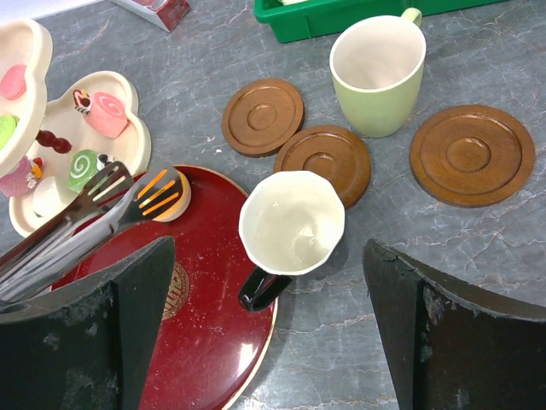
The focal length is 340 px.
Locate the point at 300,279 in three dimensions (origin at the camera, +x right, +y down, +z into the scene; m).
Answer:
(0.031, 0.077, 0.353)

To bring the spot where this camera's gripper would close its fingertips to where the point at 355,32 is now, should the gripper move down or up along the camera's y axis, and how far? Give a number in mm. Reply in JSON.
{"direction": "up", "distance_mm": 180}

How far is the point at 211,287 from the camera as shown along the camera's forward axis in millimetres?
377

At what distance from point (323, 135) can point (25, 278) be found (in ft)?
1.037

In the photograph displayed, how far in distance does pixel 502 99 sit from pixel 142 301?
39.7 cm

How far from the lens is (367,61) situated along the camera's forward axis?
13.36 inches

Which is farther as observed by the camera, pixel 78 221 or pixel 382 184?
pixel 382 184

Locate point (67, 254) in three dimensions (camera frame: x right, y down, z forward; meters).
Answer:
(-0.162, 0.038, 0.264)

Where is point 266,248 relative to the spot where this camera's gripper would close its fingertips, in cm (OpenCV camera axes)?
(-0.2, 1.5, 11.5)

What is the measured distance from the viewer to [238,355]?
0.343 metres

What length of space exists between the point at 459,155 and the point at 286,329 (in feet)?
0.821

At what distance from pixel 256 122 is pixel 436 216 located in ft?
0.781

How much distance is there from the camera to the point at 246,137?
1.384 feet

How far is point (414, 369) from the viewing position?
0.325 feet

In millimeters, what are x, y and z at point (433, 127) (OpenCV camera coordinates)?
(172, -83, 351)

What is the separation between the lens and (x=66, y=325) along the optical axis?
7.2 centimetres

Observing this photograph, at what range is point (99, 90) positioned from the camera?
54.1cm

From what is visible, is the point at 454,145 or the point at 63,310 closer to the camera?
the point at 63,310

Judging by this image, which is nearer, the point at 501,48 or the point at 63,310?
the point at 63,310

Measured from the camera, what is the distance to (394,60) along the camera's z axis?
330mm

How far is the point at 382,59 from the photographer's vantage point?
13.21 inches

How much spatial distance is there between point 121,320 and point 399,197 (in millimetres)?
310

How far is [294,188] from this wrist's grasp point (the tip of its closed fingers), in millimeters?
124

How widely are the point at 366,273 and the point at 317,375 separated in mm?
219

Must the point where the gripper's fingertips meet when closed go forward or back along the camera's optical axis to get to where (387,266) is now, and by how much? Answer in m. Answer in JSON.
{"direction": "back", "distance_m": 0.029}

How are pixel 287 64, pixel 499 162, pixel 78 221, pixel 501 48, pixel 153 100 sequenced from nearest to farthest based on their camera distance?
pixel 78 221 < pixel 499 162 < pixel 501 48 < pixel 287 64 < pixel 153 100

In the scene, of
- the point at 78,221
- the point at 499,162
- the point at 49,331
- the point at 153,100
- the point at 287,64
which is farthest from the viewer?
the point at 153,100
